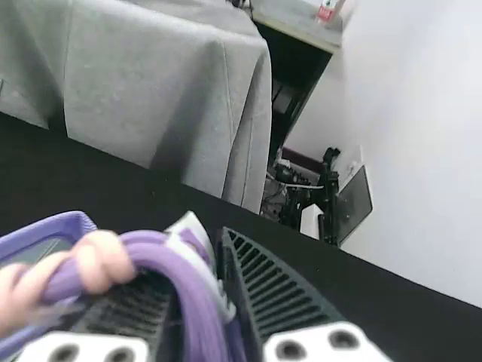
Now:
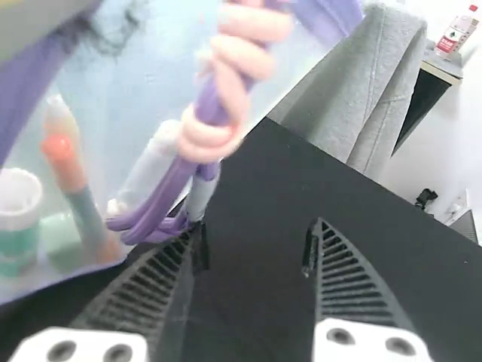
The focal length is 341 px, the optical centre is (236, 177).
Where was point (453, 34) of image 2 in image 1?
[328, 3]
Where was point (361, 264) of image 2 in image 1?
on the gripper
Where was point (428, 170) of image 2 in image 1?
[329, 131]
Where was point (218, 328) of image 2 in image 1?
out of view
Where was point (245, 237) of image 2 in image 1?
hidden
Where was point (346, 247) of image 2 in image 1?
on the gripper
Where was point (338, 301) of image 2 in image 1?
on the gripper
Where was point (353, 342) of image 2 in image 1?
on the gripper
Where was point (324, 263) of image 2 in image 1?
on the gripper
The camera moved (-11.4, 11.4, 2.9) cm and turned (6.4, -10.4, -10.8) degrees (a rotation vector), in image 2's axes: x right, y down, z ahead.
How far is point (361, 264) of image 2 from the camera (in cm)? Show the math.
Same point in image 1: it moves with the camera, so can't triangulate
Depth: about 10.4 cm
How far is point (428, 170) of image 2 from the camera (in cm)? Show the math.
Same point in image 1: (329, 131)
Lens distortion: small
Without the rotation = (329, 131) rotated by (-6.4, 10.4, 10.8) degrees = (403, 193)
Shift in x = 403 - 428 = -25 px
Pixels from centre = 403 - 236 = 167 px
Depth = (focal length * move right - pixels from centre * move ahead) / shift = (341 * (-11.4) - 167 * 2.9) / (-25) = (-3887.4 - 484.3) / (-25) = -4371.7 / (-25) = 174.9 cm
